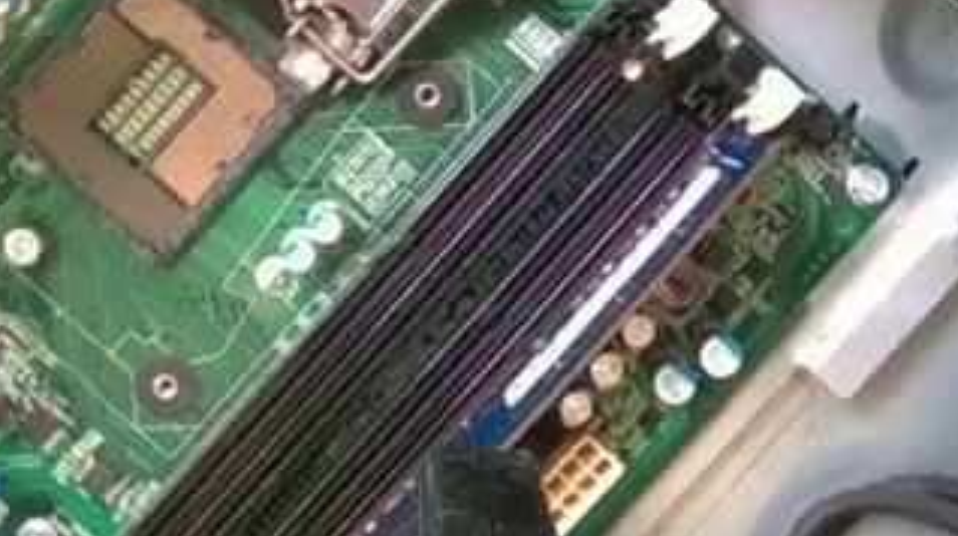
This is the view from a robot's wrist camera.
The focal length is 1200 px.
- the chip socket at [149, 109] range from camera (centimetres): 22.6
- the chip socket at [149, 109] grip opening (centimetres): 4.0
